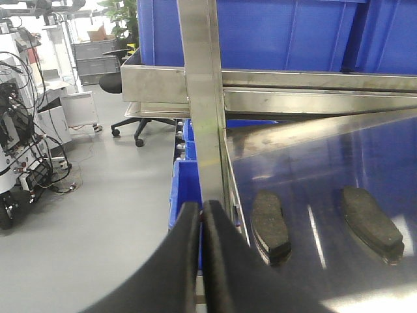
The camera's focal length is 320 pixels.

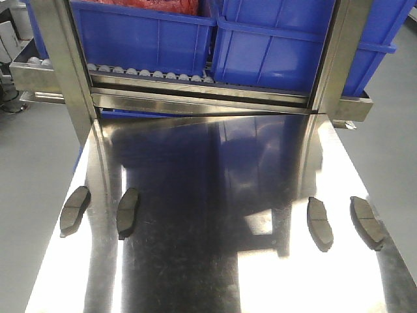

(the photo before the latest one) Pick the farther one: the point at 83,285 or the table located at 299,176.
The point at 83,285
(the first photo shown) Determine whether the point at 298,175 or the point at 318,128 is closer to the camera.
The point at 298,175
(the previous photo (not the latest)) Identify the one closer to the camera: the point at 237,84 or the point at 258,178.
The point at 258,178
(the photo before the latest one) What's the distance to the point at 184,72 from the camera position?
61.5cm
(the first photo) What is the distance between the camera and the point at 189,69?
57.1cm
